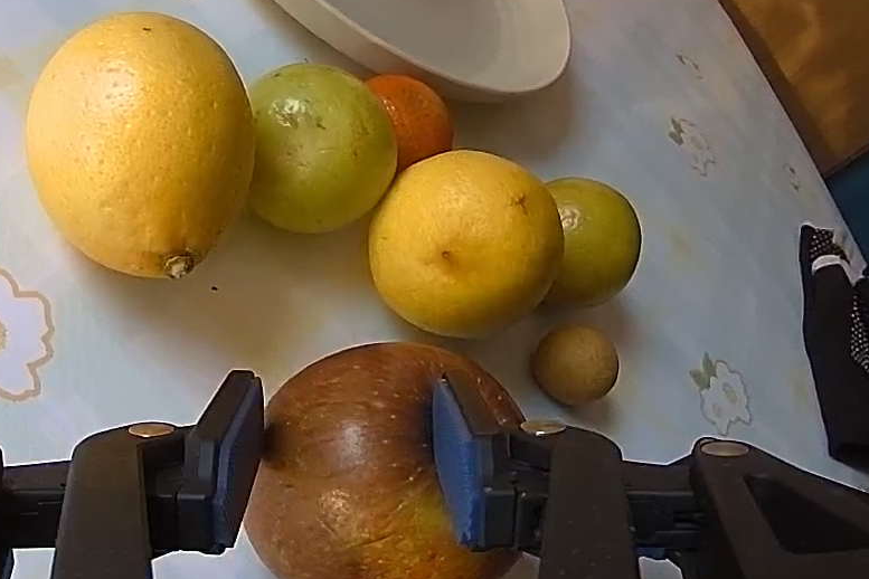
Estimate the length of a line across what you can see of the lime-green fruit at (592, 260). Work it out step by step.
True size ≈ 4.3 cm
Edges: (592, 305), (594, 180)
Apparent size = √((594 - 592)² + (305 - 180)²) = 125 px
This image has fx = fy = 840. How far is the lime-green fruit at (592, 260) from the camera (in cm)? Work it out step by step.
Distance from the camera = focal length · true size / apparent size = 840 · 4.3 / 125 = 28.9 cm
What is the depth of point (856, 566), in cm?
6.3
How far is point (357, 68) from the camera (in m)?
0.308
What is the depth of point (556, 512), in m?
0.082
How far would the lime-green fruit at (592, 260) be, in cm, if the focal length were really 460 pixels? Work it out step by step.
Distance from the camera = focal length · true size / apparent size = 460 · 4.3 / 125 = 15.8 cm
